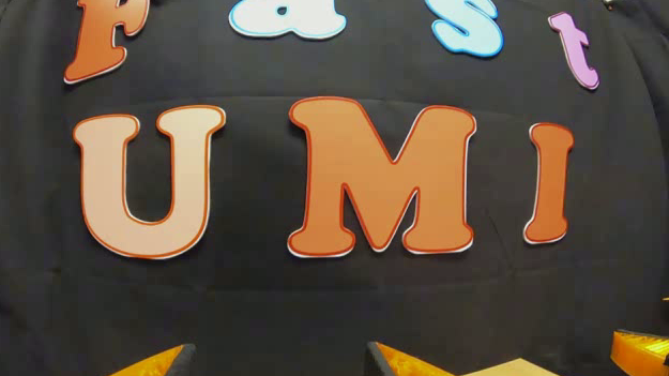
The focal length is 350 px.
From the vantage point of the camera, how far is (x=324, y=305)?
631mm

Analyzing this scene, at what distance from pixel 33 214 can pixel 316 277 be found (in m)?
0.635

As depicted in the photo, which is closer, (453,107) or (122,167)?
(122,167)

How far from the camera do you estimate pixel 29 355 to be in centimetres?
43.2

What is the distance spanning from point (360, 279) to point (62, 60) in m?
0.904

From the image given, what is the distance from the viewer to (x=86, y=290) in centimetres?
53.6

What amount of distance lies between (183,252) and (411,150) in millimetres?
497

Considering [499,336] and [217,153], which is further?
[499,336]

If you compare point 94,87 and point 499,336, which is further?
point 499,336

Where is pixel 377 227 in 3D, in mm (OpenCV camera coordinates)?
(82, 84, 643)

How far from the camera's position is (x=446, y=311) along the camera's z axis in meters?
0.675

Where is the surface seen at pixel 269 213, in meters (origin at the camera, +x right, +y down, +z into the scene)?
(-0.120, 0.053, 0.621)

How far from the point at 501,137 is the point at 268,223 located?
0.572 metres

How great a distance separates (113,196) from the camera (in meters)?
0.573

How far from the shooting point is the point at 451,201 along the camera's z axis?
676 millimetres

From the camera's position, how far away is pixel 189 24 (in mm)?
640

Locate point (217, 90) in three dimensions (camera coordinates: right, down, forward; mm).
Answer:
(-224, -225, 629)

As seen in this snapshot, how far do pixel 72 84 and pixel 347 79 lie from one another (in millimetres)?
624

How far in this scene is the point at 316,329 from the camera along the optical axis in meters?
0.625

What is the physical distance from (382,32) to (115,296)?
86.6 centimetres

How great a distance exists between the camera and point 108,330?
1.754 ft
